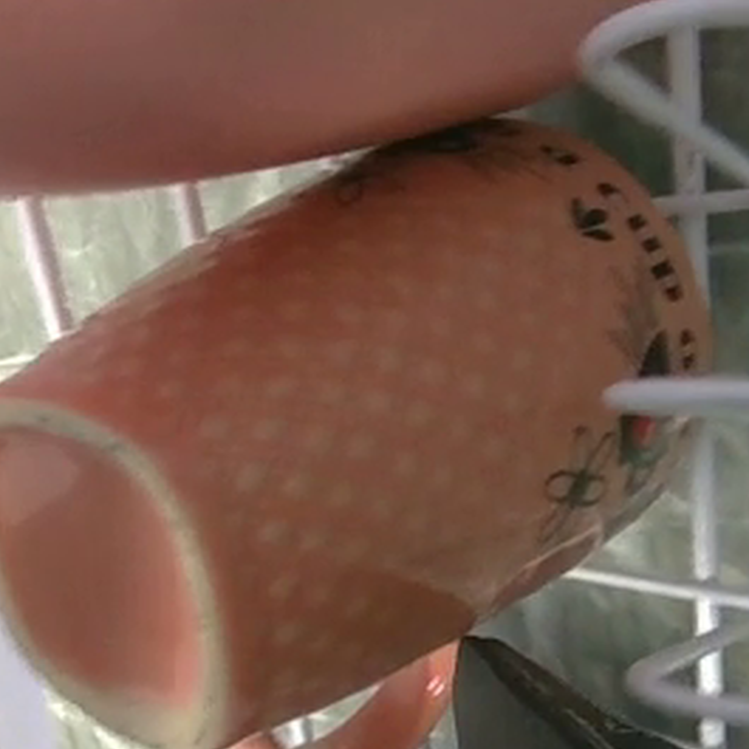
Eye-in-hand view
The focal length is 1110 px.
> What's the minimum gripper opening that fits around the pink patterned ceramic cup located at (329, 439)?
5.5 cm
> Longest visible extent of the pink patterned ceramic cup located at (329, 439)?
9.9 cm
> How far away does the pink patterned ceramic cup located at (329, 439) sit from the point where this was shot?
11.6 cm
